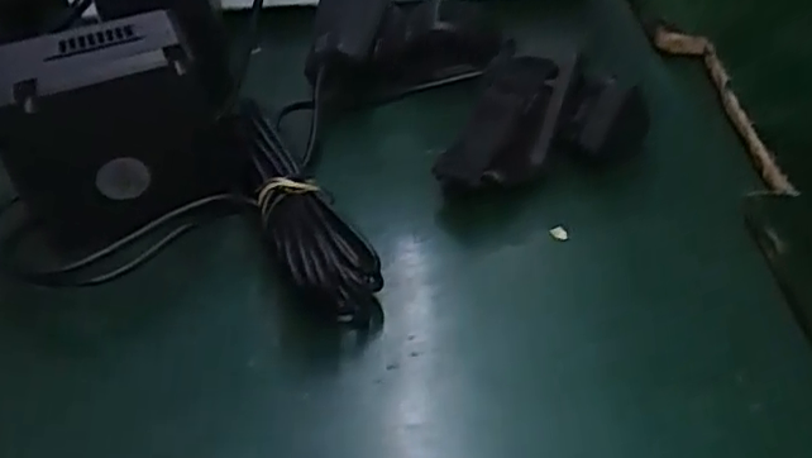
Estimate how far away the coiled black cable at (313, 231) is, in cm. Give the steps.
Opposite edges: (242, 100), (378, 330)
True span ≈ 10.0 cm
Apparent span = √((378 − 242)² + (330 − 100)²) = 267 px
Focal length ≈ 750 px
Distance = focal length × true span / apparent span = 750 × 10.0 / 267 = 28.1 cm
